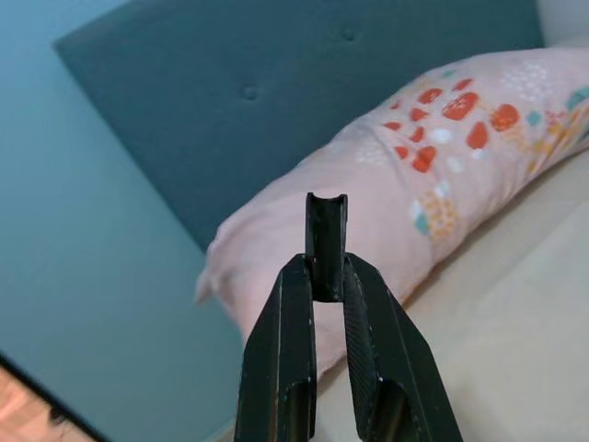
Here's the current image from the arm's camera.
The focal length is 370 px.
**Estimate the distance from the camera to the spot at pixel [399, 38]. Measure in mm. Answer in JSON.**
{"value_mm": 835}

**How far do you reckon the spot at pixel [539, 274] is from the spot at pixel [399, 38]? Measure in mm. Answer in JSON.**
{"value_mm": 650}

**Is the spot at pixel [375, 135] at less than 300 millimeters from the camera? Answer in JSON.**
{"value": false}

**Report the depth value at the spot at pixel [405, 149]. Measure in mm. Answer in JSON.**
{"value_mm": 479}

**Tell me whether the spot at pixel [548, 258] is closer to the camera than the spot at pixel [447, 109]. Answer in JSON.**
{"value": true}

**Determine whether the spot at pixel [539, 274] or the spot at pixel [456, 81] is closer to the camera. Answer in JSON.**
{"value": "spot at pixel [539, 274]"}

